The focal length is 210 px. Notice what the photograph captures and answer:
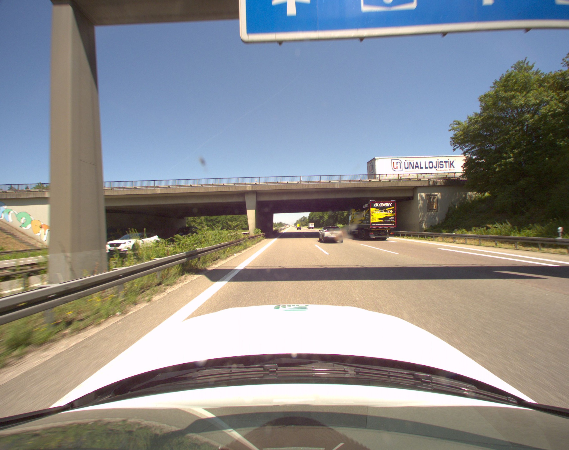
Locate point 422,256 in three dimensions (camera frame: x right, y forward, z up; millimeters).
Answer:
(6601, 10450, -1564)

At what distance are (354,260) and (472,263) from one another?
4.46 metres

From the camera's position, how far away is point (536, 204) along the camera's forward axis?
17.3 meters

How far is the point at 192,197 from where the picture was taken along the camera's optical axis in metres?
26.3

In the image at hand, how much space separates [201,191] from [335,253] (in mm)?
19344

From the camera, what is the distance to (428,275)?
6358 mm

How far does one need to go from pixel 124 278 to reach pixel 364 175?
1246 inches

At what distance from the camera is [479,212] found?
22955mm

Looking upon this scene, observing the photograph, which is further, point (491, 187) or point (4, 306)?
point (491, 187)

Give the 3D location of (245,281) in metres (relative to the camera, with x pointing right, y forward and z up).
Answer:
(-1.22, 5.97, -1.59)

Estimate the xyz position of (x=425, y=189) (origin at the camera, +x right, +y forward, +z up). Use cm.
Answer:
(1729, 2683, 431)

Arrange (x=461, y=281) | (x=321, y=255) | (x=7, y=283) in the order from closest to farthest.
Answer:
(x=7, y=283) < (x=461, y=281) < (x=321, y=255)

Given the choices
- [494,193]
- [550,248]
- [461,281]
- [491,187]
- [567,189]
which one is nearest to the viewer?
[461,281]

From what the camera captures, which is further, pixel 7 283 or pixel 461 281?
pixel 461 281

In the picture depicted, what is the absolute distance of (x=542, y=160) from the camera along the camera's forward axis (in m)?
16.7

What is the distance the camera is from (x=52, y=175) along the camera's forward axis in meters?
4.53

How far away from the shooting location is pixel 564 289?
486 centimetres

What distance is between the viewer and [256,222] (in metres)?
27.1

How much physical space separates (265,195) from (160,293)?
2239 centimetres

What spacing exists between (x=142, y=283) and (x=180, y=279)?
118 cm

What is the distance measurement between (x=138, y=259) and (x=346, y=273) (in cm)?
699

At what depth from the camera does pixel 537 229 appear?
1457 cm

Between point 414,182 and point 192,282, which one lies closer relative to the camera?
point 192,282
